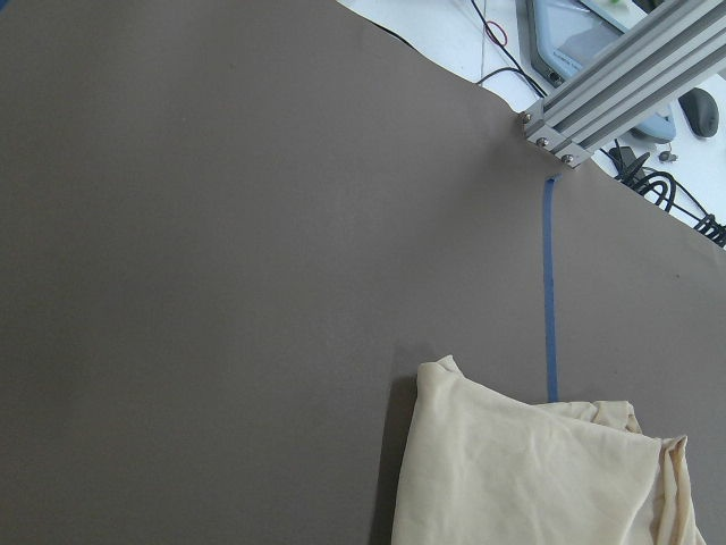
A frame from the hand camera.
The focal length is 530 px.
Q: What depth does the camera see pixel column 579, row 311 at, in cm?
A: roughly 42.4 cm
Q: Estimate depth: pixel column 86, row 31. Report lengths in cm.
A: roughly 29.1 cm
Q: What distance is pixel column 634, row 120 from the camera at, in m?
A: roughly 0.432 m
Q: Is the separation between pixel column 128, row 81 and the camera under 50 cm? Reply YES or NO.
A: YES
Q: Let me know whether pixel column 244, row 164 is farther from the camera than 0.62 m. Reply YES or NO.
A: NO
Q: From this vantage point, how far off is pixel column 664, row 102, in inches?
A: roughly 16.3 in
